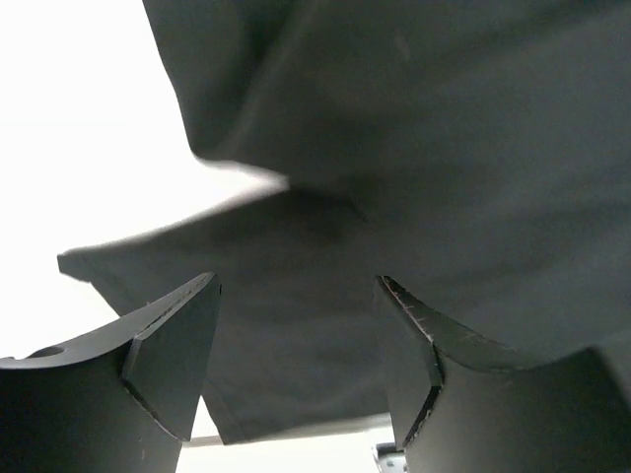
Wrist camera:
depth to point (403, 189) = 17 centimeters
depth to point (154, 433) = 9 centimeters
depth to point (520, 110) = 14 centimeters
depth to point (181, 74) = 14 centimeters
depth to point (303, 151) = 15 centimeters
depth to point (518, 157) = 15 centimeters
